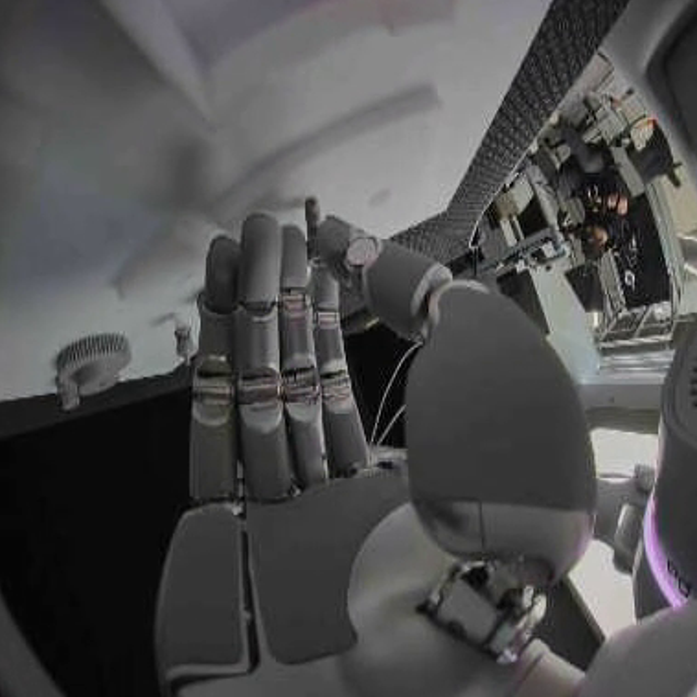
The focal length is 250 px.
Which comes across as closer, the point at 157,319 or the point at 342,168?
the point at 342,168

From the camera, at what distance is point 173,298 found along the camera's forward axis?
147 millimetres

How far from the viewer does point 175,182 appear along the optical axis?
0.074 m

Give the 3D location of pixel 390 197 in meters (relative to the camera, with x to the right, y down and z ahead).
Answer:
(0.030, -0.088, 0.165)

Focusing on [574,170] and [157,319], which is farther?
[574,170]

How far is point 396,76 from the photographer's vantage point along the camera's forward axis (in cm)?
7.1

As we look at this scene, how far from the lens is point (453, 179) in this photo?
0.179 meters

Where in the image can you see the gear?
(89, 365)

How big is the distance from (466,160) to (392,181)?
0.071 m

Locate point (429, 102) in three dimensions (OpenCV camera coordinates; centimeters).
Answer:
(3.7, -9.4, 9.0)

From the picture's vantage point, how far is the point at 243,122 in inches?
2.66

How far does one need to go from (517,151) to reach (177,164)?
263 millimetres

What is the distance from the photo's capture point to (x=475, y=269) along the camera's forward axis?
39.10 inches

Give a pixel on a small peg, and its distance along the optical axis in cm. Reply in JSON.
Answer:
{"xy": [182, 337], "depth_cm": 16.6}

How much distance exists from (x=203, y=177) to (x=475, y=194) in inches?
10.71

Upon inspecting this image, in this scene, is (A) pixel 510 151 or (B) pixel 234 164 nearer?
(B) pixel 234 164

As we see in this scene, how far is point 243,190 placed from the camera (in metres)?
0.098

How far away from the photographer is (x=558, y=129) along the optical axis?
1379mm

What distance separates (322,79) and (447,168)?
0.132 meters
